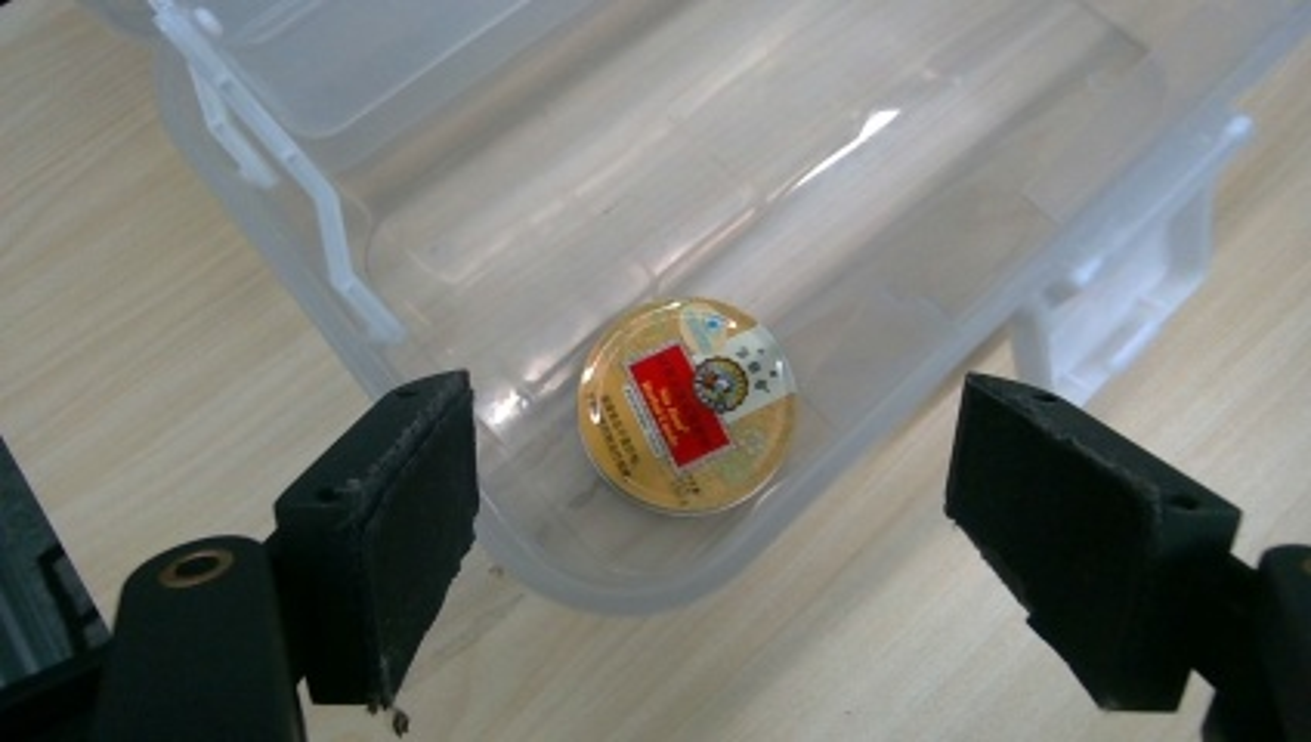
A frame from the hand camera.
### Which horizontal direction in the frame leads the storage box at (907, 174) to the round gold candy tin at (684, 388)?
left

### On screen, is the storage box at (907, 174) positioned down or up compared with the round gold candy tin at (684, 388)?
up

### In the robot's view, is the round gold candy tin at (684, 388) narrower than 20 centimetres? Return a boolean.
true

